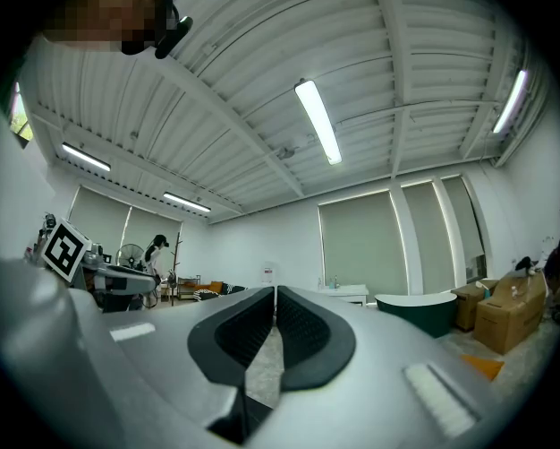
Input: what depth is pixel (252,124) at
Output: 1.433 m
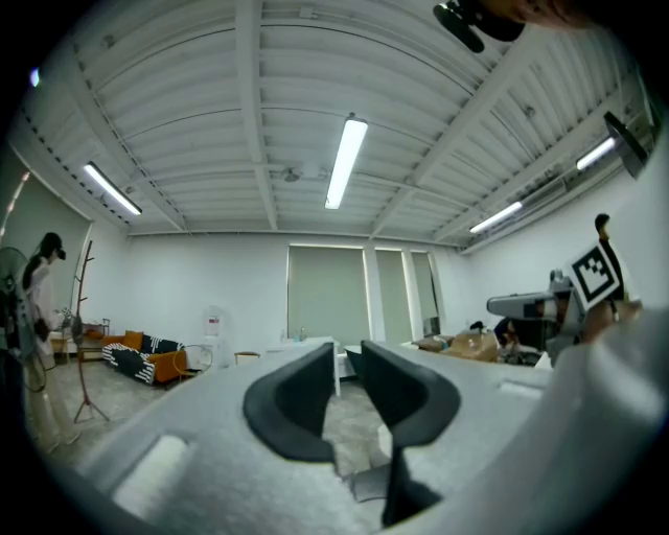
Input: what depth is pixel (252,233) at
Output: 2.684 m
